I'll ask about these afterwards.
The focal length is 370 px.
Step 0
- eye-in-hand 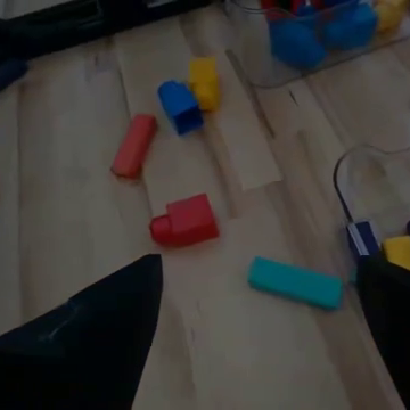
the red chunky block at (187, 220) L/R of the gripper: left
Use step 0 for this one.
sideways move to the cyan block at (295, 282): right by 45 mm
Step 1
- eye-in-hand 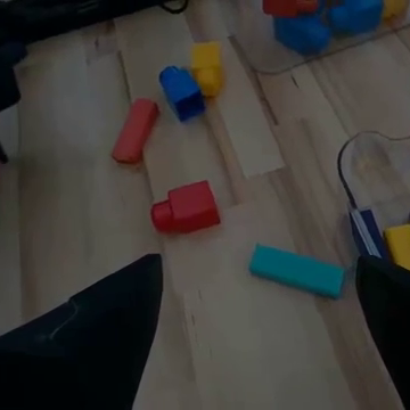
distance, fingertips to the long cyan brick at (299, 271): 204 mm
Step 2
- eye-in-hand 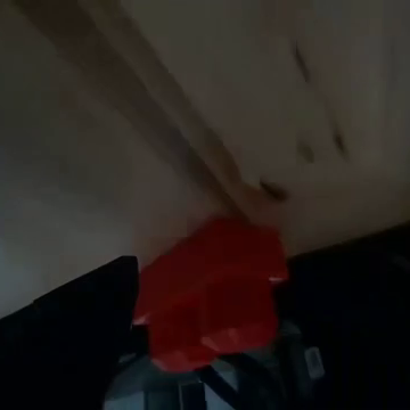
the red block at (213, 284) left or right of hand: left
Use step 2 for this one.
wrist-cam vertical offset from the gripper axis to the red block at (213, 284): down by 8 mm
